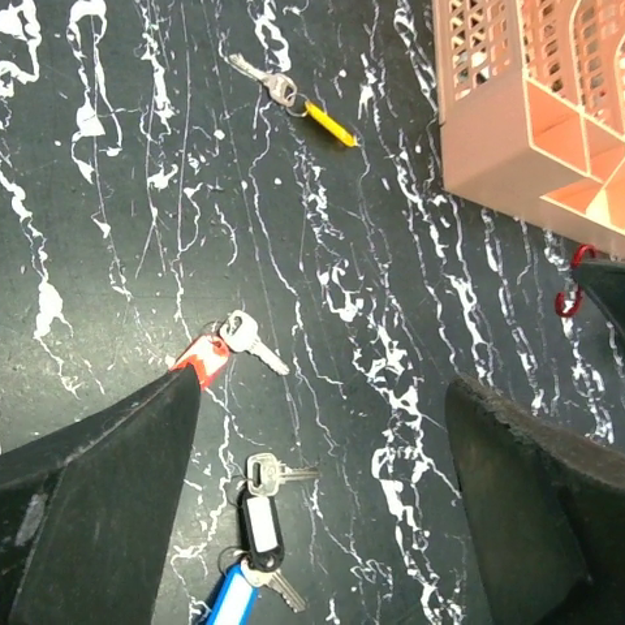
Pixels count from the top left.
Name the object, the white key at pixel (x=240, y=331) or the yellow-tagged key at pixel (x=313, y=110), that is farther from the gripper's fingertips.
yellow-tagged key
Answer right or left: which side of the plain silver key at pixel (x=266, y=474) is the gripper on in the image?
right
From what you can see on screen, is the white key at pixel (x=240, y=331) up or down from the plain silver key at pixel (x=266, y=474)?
up
